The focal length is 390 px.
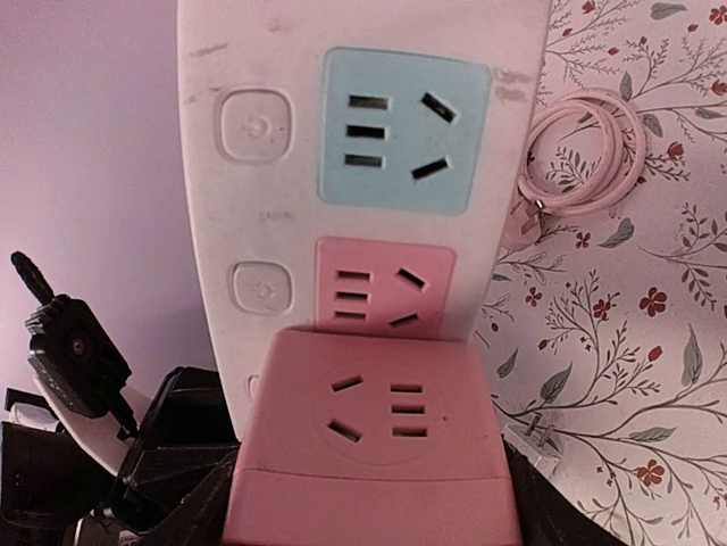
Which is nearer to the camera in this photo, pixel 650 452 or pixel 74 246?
pixel 650 452

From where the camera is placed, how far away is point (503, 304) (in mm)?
286

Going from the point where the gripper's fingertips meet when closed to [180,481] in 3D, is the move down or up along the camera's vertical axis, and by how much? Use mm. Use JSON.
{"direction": "down", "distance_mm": 35}

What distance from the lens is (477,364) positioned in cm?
9.6

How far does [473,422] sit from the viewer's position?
0.081 metres

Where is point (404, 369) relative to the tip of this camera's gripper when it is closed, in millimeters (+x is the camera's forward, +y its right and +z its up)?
(0, 8, 28)

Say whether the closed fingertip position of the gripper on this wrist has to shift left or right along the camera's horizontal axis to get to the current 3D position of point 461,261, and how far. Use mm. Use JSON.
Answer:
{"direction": "right", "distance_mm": 22}

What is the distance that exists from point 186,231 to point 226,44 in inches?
25.13

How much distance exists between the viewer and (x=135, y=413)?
0.555 ft

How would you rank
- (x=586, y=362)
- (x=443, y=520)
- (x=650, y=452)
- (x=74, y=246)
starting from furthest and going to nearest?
(x=74, y=246), (x=586, y=362), (x=650, y=452), (x=443, y=520)

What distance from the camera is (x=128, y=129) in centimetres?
56.3

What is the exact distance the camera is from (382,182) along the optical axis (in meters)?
0.081

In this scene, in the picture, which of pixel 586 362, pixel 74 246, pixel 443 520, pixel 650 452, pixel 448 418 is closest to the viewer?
pixel 443 520

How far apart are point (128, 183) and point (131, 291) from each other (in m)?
0.189

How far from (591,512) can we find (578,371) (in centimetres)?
9.0

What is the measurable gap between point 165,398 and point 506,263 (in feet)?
0.835

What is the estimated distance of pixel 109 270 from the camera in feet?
1.887

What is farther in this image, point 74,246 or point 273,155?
point 74,246

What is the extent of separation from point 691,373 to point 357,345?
18.2cm

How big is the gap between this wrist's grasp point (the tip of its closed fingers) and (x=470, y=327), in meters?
0.047

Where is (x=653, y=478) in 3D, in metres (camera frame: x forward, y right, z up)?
(0.148, 0.156, -0.112)

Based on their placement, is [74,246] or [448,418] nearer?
[448,418]

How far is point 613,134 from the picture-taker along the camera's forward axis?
0.209 metres

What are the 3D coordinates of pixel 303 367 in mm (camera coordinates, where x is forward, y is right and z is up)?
(92, -15, -24)

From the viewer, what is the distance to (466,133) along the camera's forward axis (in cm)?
7.4

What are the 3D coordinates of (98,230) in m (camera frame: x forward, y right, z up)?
(0.558, -0.461, 0.070)

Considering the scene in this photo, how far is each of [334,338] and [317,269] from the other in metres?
0.020
